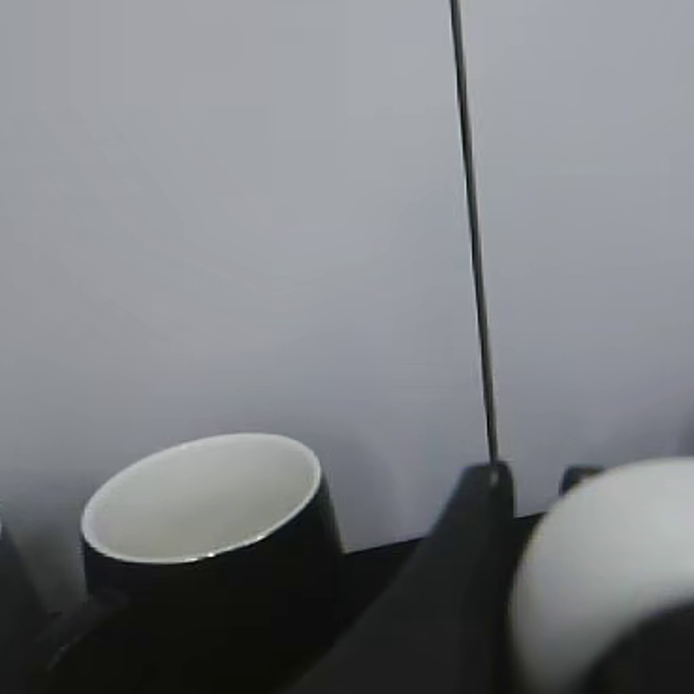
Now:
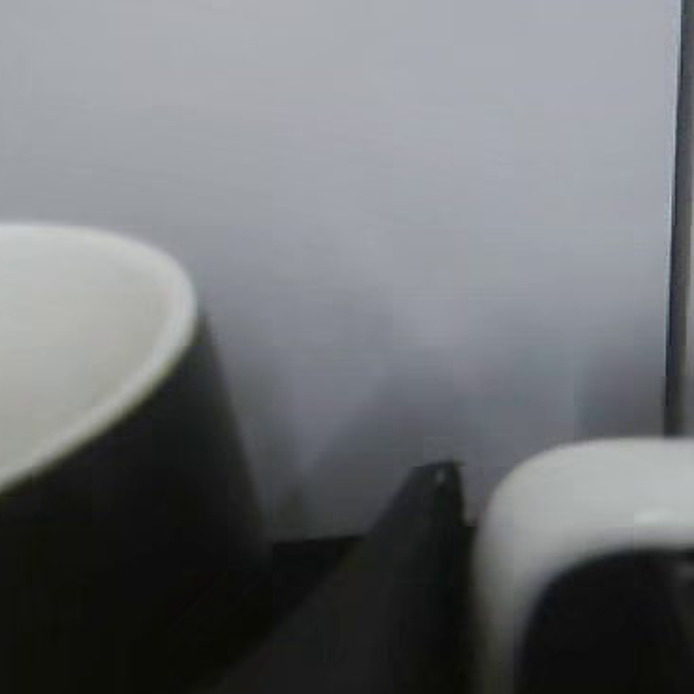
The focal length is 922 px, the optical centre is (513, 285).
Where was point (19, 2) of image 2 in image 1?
[206, 342]
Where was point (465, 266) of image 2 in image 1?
[395, 425]
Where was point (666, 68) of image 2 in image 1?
[472, 338]
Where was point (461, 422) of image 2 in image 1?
[398, 495]
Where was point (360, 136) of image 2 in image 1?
[347, 377]
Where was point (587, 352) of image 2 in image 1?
[453, 457]
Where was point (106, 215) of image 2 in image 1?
[237, 421]
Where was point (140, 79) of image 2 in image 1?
[254, 365]
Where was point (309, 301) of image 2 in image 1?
[326, 448]
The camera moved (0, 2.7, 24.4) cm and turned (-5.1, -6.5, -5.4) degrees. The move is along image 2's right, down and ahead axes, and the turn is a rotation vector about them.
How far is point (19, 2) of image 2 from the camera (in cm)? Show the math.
Match in image 1: (206, 342)
Lens distortion: small
With the camera's turn undone = (206, 342) rotated by (5.1, 6.5, 5.4) degrees = (318, 236)
Parallax in x = 318 - 19 = 299 px
Pixels from centre = 318 - 513 = -195 px
Depth = (focal length × move right - pixels from centre × move ahead) / parallax = (922 × 0 - (-195) × 24.4) / 299 = (0 - (-4758)) / 299 = 4758 / 299 = 15.9 cm
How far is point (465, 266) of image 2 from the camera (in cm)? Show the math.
Match in image 1: (395, 425)
Lens distortion: small
With the camera's turn undone = (395, 425) rotated by (5.1, 6.5, 5.4) degrees = (492, 335)
Parallax in y = 335 - 266 = 69 px
Pixels from centre = 335 - 285 = 50 px
Depth = (focal length × move down - pixels from centre × move ahead) / parallax = (922 × 2.7 - 50 × 24.4) / 69 = (2489.4 - 1220) / 69 = 1269.4 / 69 = 18.4 cm
